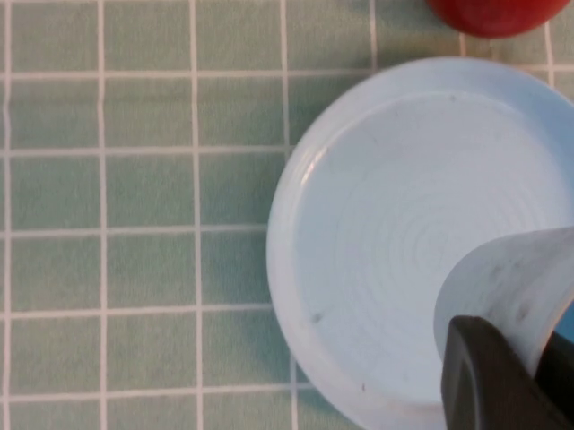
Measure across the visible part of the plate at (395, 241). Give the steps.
Actual span ≈ 20.4 cm
Edges: (310, 381), (509, 68)
Apparent span = √((509 - 310)² + (381 - 68)²) = 371 px
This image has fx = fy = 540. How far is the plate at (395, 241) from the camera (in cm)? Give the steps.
Depth = focal length · actual span / apparent span = 540 · 20.4 / 371 = 29.7 cm
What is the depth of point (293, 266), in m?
0.30
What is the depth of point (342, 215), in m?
0.31
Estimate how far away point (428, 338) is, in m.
0.30
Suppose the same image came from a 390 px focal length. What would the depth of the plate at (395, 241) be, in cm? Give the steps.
Depth = focal length · actual span / apparent span = 390 · 20.4 / 371 = 21.4 cm
